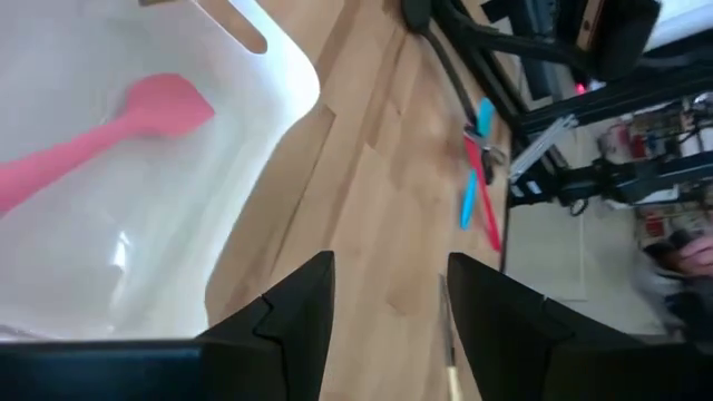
the surface at (354, 235) range from camera = 34.7 centimeters.
the surface at (105, 76) vs the surface at (459, 109) farther = The surface at (459, 109).
the surface at (325, 263) depth = 9.8 centimeters.
range to the surface at (409, 152) = 43.4 centimeters.
nearer to lens (the surface at (524, 145) / the surface at (276, 52)) = The surface at (276, 52).
